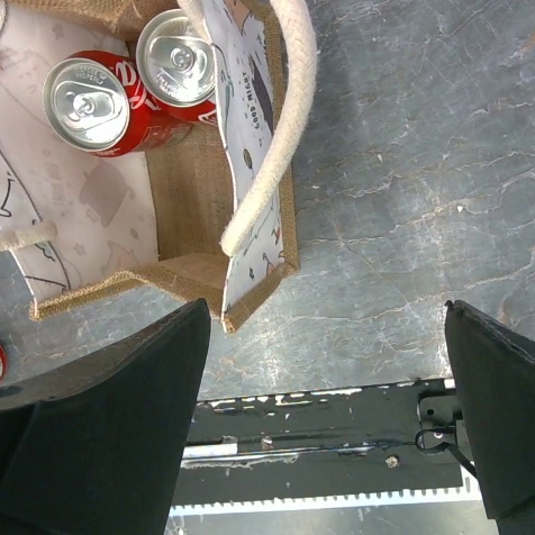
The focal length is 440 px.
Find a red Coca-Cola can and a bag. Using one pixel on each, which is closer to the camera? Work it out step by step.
Red Coca-Cola can: pixel (100, 108), depth: about 26.5 cm
Bag: pixel (210, 181), depth: about 38.3 cm
Compare the depths: 26.5 < 38.3
Answer: red Coca-Cola can
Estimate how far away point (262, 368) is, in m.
0.418
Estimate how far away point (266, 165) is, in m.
0.163
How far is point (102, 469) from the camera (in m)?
0.080
